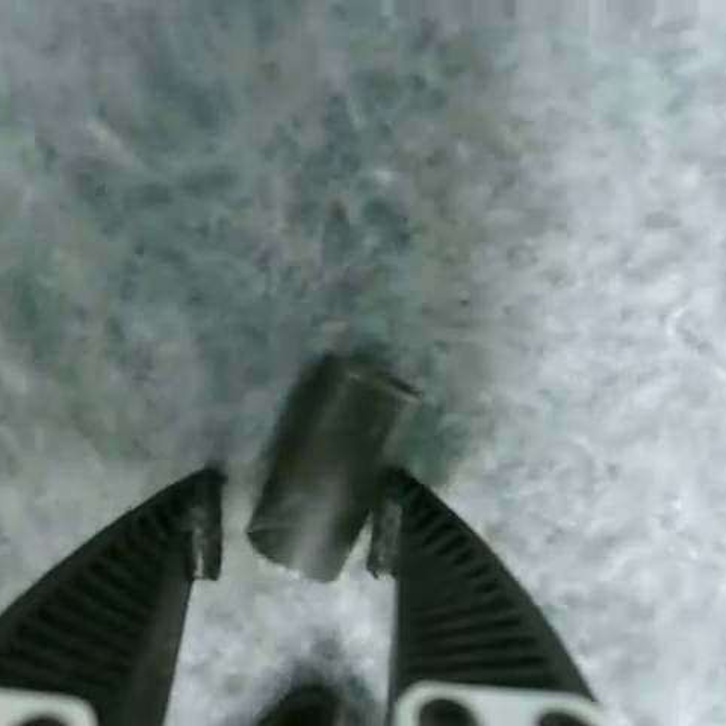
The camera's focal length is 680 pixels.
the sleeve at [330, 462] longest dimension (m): 0.039
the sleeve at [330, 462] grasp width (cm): 2.0
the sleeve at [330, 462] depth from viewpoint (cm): 11.5
